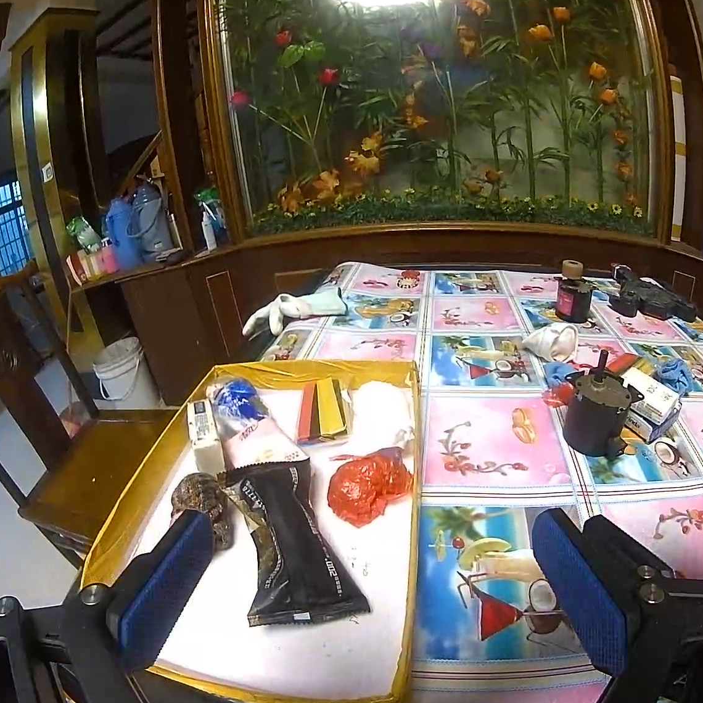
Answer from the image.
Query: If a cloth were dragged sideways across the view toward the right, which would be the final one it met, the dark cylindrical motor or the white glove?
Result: the dark cylindrical motor
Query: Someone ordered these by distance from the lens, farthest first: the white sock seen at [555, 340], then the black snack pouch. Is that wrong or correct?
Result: correct
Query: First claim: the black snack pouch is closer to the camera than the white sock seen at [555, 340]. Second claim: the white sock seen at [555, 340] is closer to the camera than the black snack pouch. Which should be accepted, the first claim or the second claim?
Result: the first claim
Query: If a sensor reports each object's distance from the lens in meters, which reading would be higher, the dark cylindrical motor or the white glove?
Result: the white glove
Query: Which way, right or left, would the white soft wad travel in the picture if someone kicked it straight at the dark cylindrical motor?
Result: right
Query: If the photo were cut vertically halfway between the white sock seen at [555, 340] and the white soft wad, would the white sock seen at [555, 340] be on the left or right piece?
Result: right
